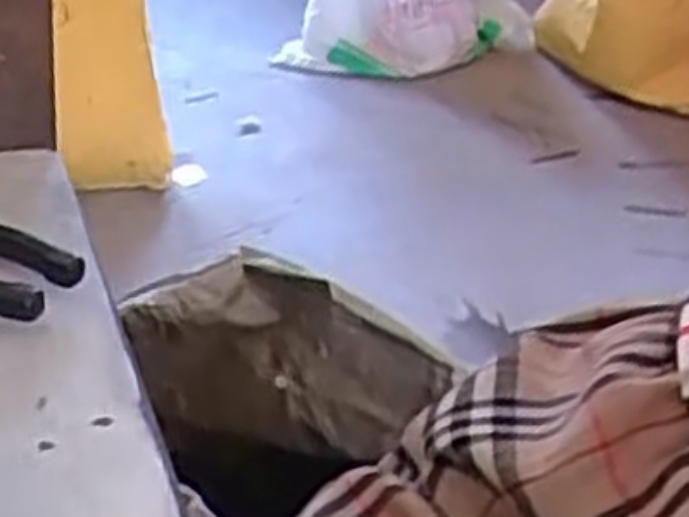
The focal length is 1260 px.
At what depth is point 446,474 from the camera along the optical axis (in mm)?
314

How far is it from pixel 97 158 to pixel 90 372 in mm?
1612

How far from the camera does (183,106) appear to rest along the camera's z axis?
2.38 metres

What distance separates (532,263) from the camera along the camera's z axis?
2005 millimetres

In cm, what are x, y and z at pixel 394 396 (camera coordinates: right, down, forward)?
(3.3, 9.5, 87.4)

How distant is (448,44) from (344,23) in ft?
0.85

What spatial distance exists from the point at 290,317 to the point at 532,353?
0.57m

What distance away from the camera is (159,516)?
16.37 inches

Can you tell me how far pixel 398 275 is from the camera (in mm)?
1959

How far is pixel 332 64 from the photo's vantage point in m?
2.65

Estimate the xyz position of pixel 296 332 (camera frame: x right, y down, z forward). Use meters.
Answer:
(-0.034, 0.052, 0.884)

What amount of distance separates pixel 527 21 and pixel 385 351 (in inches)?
82.34

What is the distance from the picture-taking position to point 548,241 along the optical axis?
2.06 metres

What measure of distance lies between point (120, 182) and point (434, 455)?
6.001 feet

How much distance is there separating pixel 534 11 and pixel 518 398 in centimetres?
260.7

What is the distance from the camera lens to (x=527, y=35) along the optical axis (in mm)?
2841

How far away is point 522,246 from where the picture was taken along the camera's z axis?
6.707 feet

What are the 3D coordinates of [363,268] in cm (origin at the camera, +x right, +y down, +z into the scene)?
(2.7, 1.6, 198.1)
